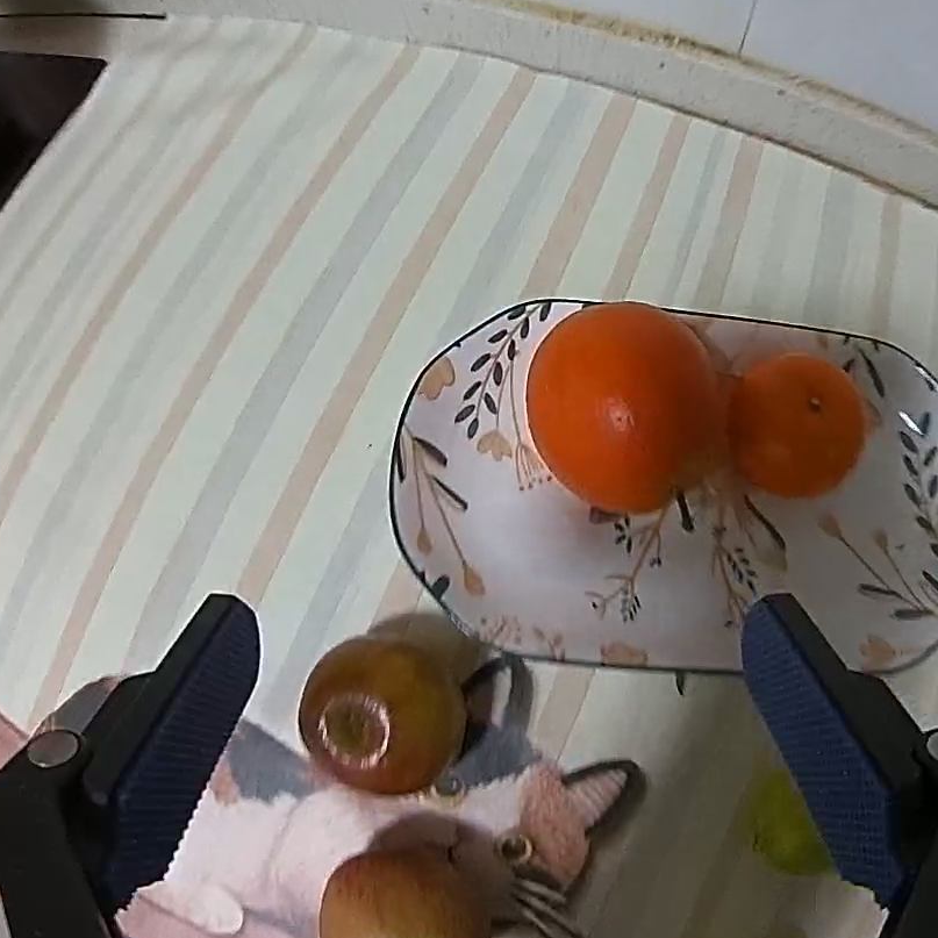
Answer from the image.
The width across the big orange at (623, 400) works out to 7.3 centimetres.
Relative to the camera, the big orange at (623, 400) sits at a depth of 24.7 centimetres.
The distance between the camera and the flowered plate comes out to 28.7 centimetres.
